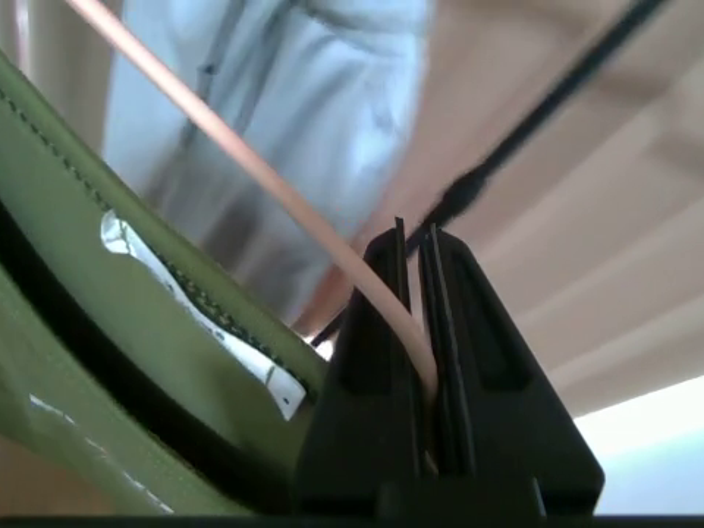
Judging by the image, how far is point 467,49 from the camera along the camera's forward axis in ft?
1.96

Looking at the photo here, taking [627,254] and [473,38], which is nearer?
[473,38]

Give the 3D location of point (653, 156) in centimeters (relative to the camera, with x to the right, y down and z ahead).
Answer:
(44.5, -15.9, 67.6)

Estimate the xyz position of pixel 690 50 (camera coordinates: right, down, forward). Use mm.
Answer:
(409, -259, 549)

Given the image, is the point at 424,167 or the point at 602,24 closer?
the point at 602,24

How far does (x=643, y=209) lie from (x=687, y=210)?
0.07 m

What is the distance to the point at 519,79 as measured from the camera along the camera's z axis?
61.6cm

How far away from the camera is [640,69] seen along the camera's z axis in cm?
57.9

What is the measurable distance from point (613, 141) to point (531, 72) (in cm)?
17.6

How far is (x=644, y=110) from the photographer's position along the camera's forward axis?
2.040ft

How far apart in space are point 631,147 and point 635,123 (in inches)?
1.65

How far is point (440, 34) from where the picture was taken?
588mm

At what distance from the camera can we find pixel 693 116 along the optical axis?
61.8 centimetres

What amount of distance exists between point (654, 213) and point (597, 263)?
15.0 centimetres

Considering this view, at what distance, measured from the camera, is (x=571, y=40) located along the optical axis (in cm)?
56.4

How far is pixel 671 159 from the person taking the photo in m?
0.68

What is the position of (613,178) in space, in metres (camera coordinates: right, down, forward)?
(0.409, -0.134, 0.721)

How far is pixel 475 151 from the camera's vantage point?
718mm

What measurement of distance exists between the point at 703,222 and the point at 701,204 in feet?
0.15

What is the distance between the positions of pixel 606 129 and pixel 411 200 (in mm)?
315
